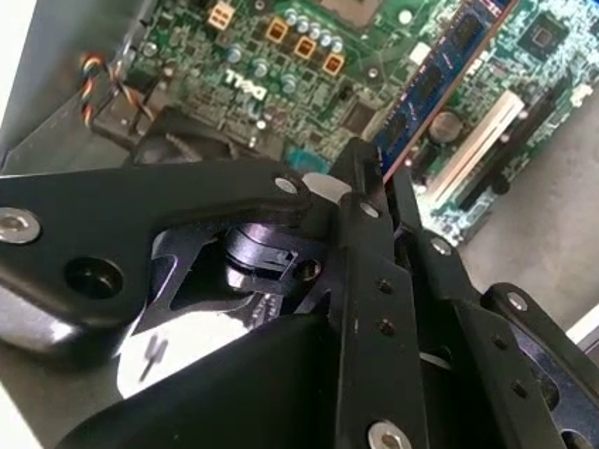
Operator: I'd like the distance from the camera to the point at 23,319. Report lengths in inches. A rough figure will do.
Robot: 3
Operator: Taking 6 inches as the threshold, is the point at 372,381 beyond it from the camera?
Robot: no
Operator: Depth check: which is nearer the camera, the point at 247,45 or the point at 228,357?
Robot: point at 228,357
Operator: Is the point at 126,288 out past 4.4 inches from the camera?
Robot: no
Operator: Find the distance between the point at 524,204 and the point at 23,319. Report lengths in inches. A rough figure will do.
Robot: 13
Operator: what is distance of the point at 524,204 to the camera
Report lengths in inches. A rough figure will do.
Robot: 13
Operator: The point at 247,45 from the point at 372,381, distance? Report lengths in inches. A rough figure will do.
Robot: 11
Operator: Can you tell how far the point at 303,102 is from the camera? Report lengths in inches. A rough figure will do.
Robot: 13
